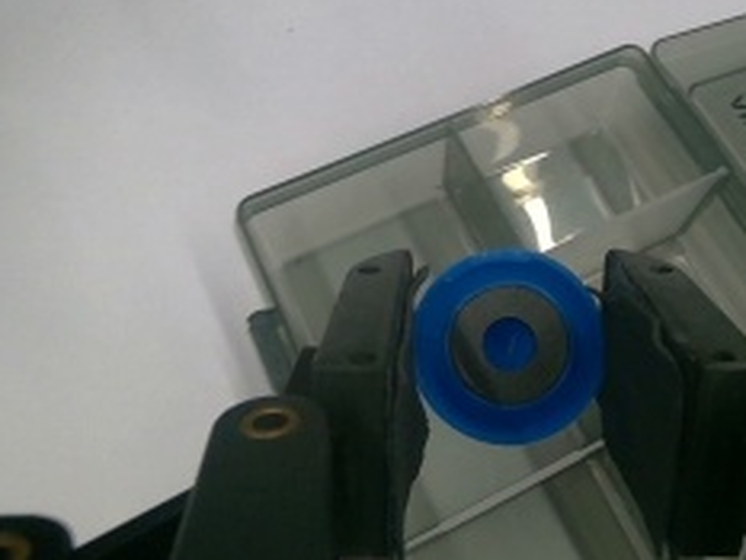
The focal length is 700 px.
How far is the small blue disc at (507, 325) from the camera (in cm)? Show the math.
Actual size ≈ 2.5 cm
Endpoints: (507, 251), (507, 443)
Size in pixels = 443 - 251 = 192 px
Depth = focal length · actual size / size in pixels = 700 · 2.5 / 192 = 9.1 cm
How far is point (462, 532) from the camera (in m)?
0.20
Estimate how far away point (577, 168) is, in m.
0.24
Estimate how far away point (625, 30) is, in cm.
26.7
